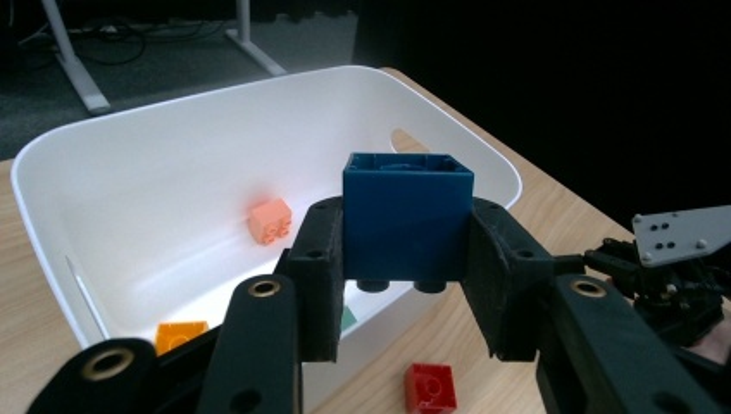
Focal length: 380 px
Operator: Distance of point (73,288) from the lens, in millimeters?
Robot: Depth: 164 mm.
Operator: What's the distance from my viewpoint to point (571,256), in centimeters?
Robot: The camera is 37.9 cm from point (571,256).
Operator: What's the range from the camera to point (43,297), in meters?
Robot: Point (43,297) sits about 0.278 m away.
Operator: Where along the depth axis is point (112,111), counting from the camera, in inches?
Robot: 54.9 in or so.
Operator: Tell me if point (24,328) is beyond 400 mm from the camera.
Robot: Nope.
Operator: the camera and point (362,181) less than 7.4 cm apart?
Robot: Nope.
